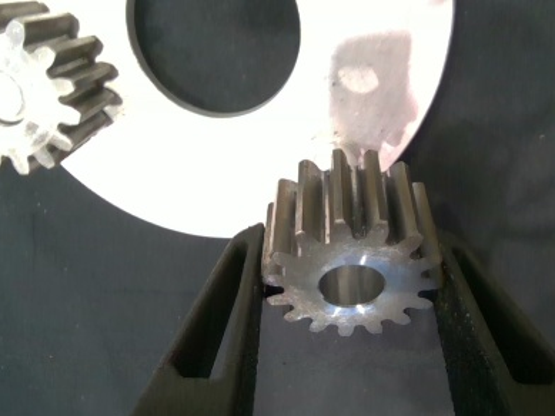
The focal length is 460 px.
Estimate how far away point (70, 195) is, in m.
0.169
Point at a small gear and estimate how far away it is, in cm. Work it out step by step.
Location: (353, 247)
Edges: (264, 242), (437, 242)
Size in the image = 437 - 264 = 173 px
True size: about 3.8 cm
Distance from the camera = focal length * true size / size in the image = 460 * 3.8 / 173 = 10.1 cm
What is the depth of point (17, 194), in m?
0.168
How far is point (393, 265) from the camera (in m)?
0.101
